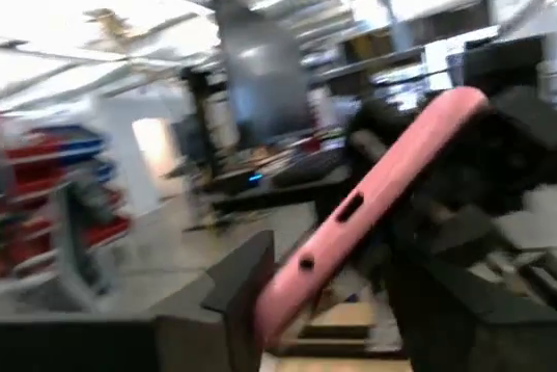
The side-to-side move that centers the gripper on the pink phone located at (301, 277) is 0.4 in left.
